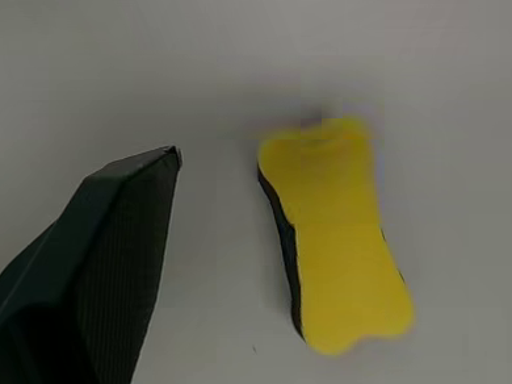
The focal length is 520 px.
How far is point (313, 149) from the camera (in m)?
0.169
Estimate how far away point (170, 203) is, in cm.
9.7
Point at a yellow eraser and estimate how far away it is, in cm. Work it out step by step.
Pixel: (334, 243)
Endpoints: (306, 128), (360, 339)
Apparent size = √((360 - 306)² + (339 - 128)²) = 218 px
Physical size ≈ 6.7 cm
Depth = focal length × physical size / apparent size = 520 × 6.7 / 218 = 16.0 cm
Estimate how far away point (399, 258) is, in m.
0.176
